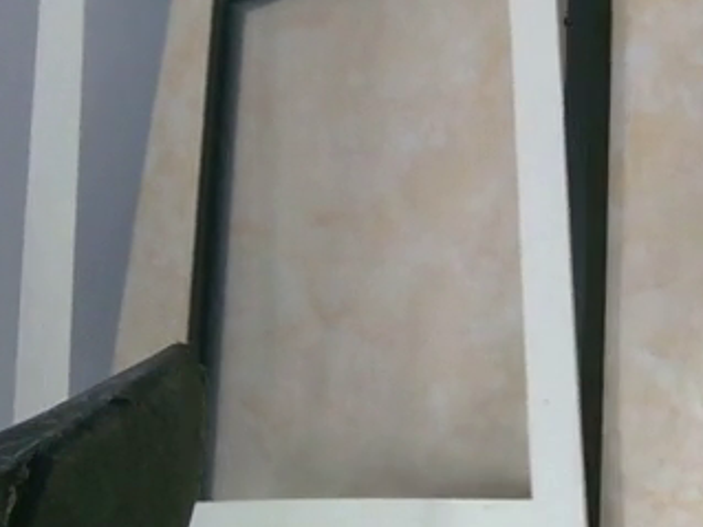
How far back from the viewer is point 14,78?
765mm

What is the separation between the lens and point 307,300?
0.588m

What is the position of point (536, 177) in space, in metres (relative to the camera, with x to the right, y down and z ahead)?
(0.087, -0.040, 0.438)

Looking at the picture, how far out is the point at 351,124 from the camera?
1.869 ft

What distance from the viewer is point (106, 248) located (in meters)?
0.807

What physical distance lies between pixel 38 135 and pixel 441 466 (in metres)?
0.284

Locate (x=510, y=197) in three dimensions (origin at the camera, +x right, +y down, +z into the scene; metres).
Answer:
(0.079, -0.033, 0.465)

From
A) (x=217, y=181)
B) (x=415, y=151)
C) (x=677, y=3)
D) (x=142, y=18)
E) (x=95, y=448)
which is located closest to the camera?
(x=95, y=448)

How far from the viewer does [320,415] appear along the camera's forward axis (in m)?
0.568

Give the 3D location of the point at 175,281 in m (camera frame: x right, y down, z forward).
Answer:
(-0.122, 0.012, 0.716)

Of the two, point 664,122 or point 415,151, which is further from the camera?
point 415,151

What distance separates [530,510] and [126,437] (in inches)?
12.43

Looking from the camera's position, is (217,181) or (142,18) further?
(142,18)

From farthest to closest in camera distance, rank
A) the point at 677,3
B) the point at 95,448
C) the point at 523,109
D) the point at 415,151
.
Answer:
the point at 415,151 → the point at 523,109 → the point at 677,3 → the point at 95,448

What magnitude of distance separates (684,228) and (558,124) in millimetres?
78

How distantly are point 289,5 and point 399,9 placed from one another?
11.4 cm

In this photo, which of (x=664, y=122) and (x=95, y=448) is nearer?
(x=95, y=448)

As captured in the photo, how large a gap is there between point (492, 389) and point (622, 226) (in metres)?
0.107

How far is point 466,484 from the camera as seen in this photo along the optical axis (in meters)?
0.470

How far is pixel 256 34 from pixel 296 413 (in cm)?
25.7

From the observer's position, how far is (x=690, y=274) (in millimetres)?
378

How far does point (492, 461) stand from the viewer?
0.457 metres

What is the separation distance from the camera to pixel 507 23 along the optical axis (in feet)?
1.555
